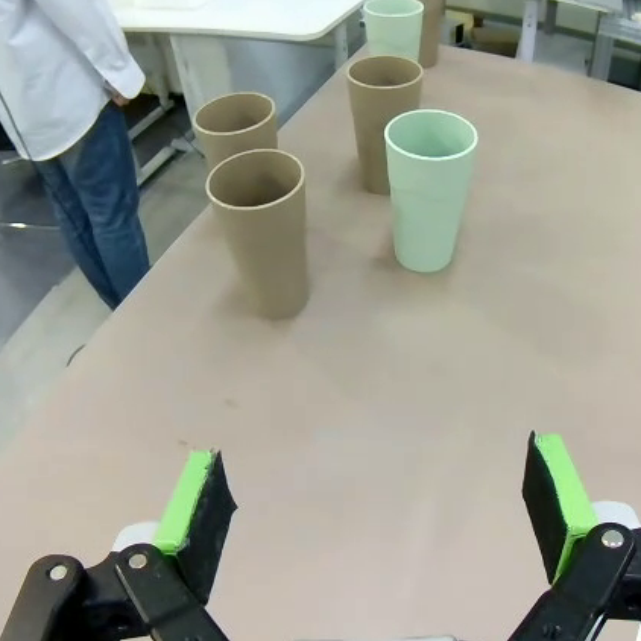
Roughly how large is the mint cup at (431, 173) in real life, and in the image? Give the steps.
Physical span ≈ 17.3 cm
Endpoints: (431, 110), (431, 271)
Span in the image = 271 - 110 = 161 px
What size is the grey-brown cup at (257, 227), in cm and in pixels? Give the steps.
Physical span ≈ 16.7 cm
Endpoints: (254, 151), (261, 315)
Span in the image = sqrt((261 - 254)^2 + (315 - 151)^2) = 164 px
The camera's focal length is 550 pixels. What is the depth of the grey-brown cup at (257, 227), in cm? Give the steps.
Depth = focal length * physical span / span in the image = 550 * 16.7 / 164 = 56.0 cm
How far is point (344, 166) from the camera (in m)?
0.75
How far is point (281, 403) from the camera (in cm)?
50.8
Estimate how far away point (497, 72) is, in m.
0.92
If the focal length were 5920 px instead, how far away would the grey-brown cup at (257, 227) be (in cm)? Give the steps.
Depth = focal length * physical span / span in the image = 5920 * 16.7 / 164 = 602.8 cm
